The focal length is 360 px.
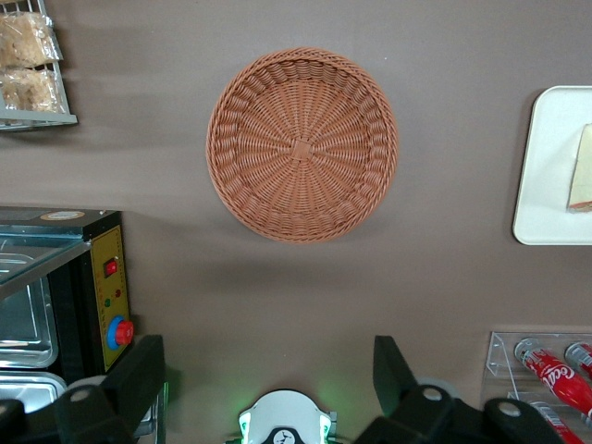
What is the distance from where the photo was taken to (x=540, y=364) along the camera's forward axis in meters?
0.635

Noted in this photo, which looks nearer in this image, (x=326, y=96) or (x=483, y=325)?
(x=326, y=96)

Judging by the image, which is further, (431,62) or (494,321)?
(494,321)

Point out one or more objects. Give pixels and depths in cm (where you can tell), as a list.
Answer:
- basket (302, 142): 58.7 cm
- sandwich (582, 170)

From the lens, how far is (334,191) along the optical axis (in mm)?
603

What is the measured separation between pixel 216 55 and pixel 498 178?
50.9 centimetres

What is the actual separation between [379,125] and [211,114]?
0.271m

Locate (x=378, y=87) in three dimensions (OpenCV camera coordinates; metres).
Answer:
(0.117, -0.202, 0.519)

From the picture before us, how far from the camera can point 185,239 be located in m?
0.643

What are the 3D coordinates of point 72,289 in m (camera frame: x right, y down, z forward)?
(-0.329, 0.092, 0.519)

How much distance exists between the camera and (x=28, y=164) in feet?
2.001

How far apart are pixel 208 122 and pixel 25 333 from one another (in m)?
0.441

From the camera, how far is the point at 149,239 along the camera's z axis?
64.4cm

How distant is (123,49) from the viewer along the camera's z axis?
56.3cm

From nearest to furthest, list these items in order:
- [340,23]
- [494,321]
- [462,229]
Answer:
[340,23] → [462,229] → [494,321]

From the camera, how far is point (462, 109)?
0.583 m

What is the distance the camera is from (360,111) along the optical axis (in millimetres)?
564

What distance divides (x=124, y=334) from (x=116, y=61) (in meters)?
0.451
